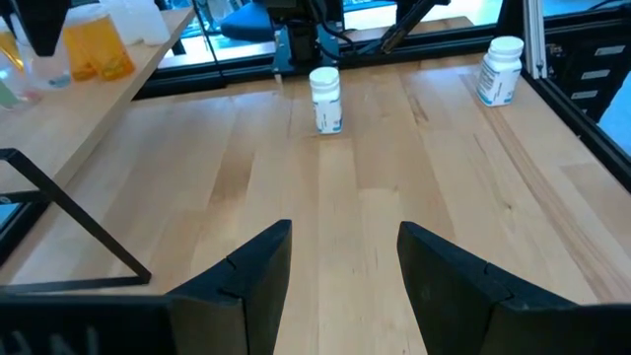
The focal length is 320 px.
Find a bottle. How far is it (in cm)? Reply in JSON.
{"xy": [500, 69], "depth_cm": 42.6}
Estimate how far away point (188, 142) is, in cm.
50.6
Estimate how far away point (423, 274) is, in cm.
8.3
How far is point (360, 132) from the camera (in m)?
0.463
